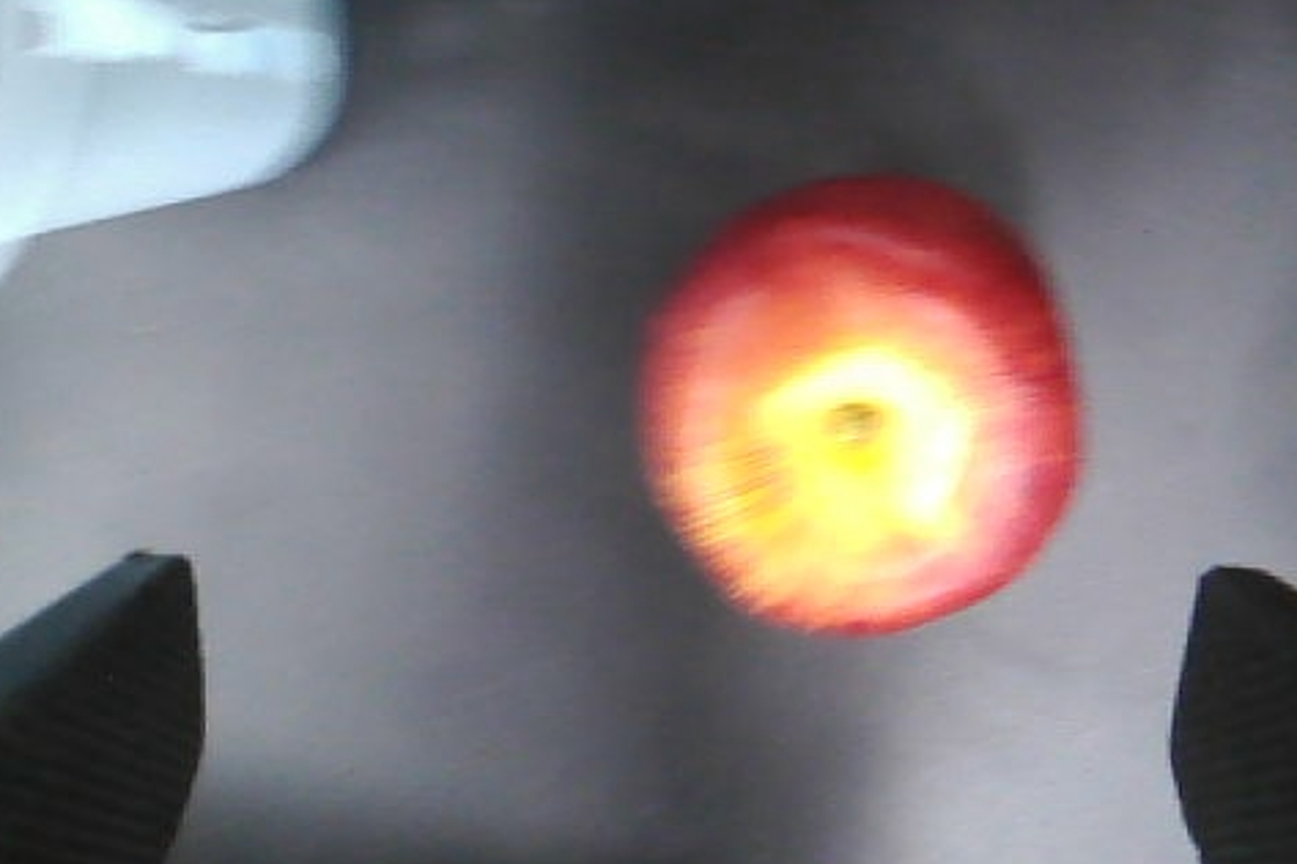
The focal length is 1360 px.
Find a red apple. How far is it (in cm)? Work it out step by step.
Pixel: (859, 418)
Opposite edges: (786, 196), (926, 617)
Apparent size = √((926 - 786)² + (617 - 196)²) = 444 px
True size ≈ 7.4 cm
Distance = focal length · true size / apparent size = 1360 · 7.4 / 444 = 22.7 cm
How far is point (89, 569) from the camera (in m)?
0.320
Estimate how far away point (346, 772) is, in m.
0.317
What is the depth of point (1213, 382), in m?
0.282
